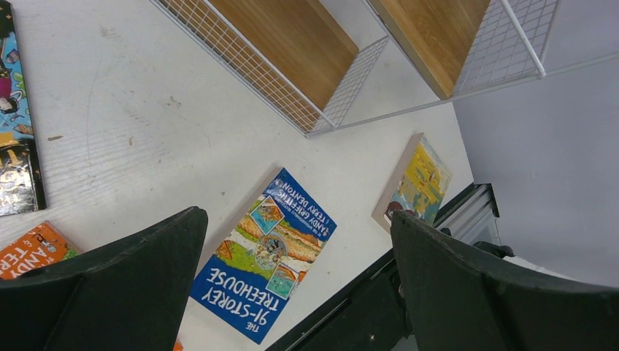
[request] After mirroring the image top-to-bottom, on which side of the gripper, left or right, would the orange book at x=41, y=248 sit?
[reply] left
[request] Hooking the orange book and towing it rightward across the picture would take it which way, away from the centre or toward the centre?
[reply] toward the centre
